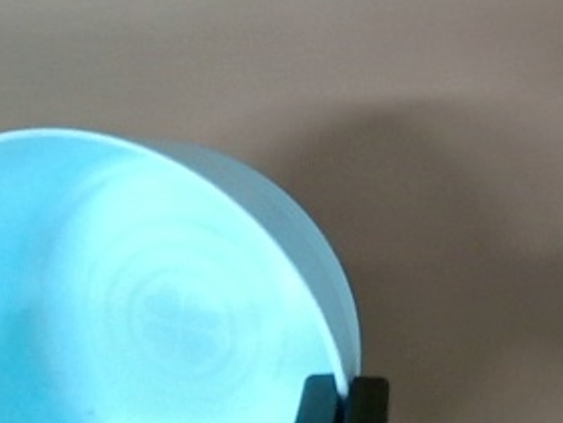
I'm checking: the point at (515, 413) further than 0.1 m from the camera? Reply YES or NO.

YES

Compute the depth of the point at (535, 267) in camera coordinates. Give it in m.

0.240 m

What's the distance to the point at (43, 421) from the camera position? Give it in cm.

22.2 cm

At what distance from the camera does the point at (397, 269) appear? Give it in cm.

25.7 cm

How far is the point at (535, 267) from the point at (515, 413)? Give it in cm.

5.3 cm

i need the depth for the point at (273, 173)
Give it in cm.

26.4 cm

